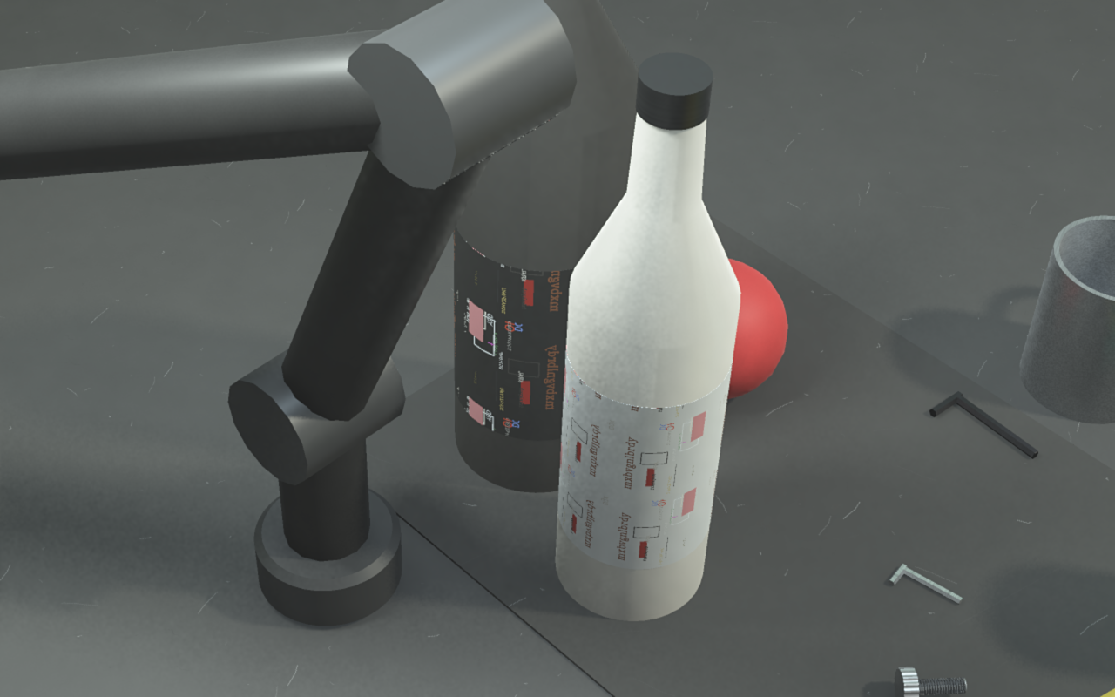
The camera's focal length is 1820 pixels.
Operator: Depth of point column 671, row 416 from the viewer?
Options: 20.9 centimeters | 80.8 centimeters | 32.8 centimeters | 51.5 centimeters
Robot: 80.8 centimeters
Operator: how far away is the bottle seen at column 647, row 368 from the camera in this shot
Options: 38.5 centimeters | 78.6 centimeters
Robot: 78.6 centimeters
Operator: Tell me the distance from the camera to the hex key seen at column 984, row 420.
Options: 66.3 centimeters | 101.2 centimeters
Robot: 101.2 centimeters
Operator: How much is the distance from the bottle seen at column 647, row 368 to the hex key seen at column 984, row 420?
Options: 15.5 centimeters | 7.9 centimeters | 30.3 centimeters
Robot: 30.3 centimeters
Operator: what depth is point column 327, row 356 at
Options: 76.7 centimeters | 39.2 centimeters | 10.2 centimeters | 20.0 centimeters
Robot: 76.7 centimeters
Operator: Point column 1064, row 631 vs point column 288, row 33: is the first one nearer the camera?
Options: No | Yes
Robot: Yes
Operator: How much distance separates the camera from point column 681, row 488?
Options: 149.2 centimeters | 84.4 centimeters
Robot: 84.4 centimeters
